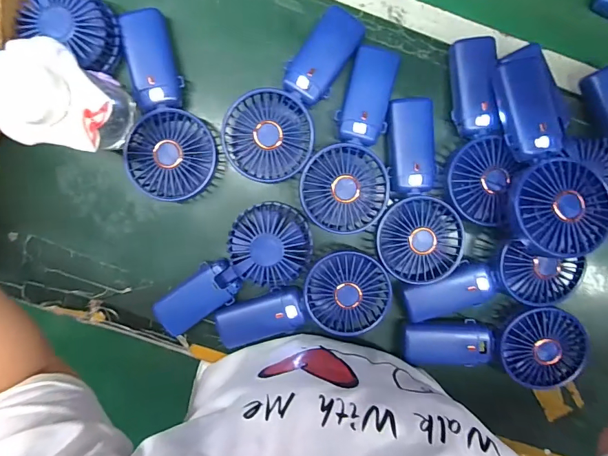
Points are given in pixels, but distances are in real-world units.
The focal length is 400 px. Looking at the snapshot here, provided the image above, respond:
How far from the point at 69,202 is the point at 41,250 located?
6.0 cm

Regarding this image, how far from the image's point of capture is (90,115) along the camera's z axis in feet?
0.971

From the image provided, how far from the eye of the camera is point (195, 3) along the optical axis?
40.3 centimetres

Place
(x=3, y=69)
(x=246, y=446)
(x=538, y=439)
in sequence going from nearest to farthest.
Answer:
1. (x=246, y=446)
2. (x=3, y=69)
3. (x=538, y=439)

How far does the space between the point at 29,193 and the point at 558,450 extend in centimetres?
66.1

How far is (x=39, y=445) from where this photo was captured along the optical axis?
249 millimetres

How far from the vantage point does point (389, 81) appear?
15.77 inches

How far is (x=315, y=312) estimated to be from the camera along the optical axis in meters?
0.429

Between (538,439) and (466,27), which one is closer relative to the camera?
(466,27)

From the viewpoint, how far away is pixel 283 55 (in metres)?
0.418

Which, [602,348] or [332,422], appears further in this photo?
[602,348]

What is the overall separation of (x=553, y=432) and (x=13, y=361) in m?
0.562

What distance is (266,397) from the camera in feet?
0.937

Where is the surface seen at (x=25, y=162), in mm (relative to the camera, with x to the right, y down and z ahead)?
(-294, -69, 417)

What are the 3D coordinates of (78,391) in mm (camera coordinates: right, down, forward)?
(-183, 132, 321)

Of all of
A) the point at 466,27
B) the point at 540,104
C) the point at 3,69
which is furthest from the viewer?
the point at 466,27

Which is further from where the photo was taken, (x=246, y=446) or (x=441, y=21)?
(x=441, y=21)

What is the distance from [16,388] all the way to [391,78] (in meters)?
0.421

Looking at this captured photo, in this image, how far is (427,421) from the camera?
28.3 cm

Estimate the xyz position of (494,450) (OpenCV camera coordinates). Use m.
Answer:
(0.128, 0.150, 0.275)

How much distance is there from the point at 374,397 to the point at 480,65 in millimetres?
322

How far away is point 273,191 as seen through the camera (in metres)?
0.440

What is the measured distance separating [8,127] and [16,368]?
188 millimetres
